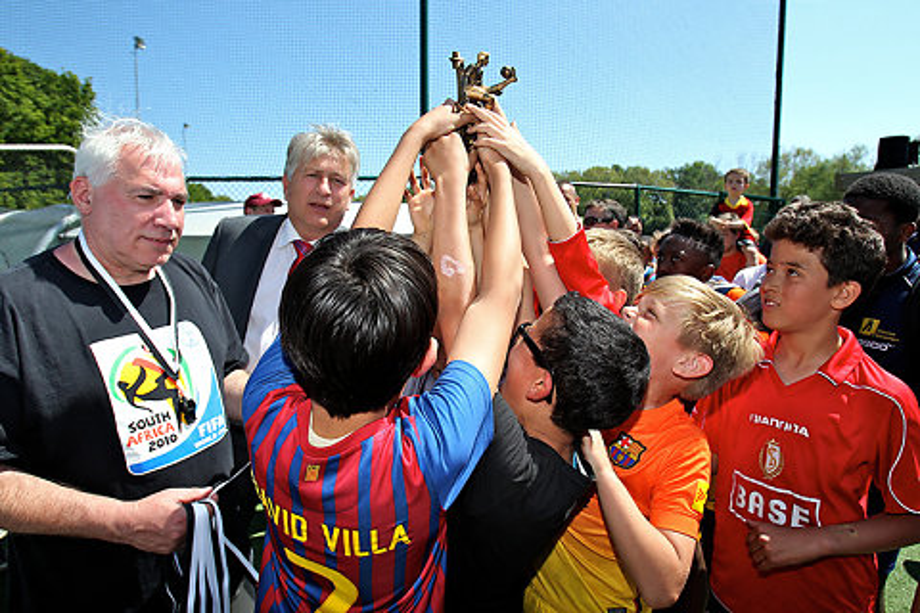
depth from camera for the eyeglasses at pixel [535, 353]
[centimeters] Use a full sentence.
The eyeglasses at pixel [535, 353] has a depth from the camera of 101.3 centimeters.
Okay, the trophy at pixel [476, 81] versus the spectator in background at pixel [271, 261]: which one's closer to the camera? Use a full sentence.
Of the trophy at pixel [476, 81] and the spectator in background at pixel [271, 261], the lower depth value goes to the trophy.
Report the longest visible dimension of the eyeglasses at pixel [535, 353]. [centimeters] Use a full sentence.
At full length, the eyeglasses at pixel [535, 353] measures close to 11.9 centimeters.
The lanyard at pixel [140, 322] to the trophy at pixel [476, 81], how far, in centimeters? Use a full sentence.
The direct distance between the lanyard at pixel [140, 322] and the trophy at pixel [476, 81] works out to 73.2 centimeters.
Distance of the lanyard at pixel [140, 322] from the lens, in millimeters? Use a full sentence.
Measured from the camera, the lanyard at pixel [140, 322] is 1221 millimeters away.
